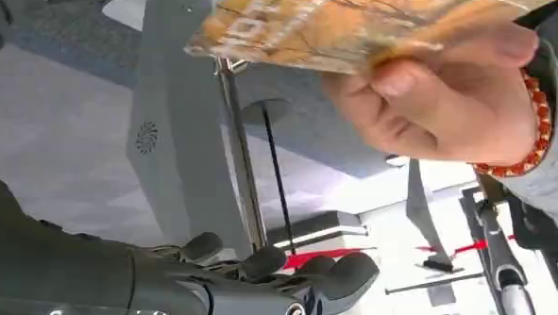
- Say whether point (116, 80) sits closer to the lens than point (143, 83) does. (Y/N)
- N
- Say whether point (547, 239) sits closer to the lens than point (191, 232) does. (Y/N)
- Y
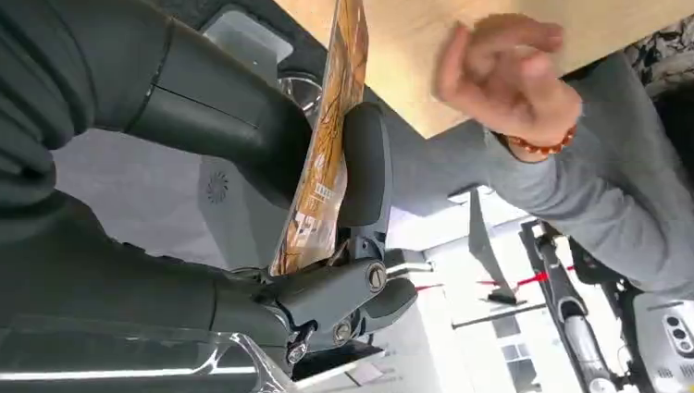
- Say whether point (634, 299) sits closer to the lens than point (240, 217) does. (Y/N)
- N
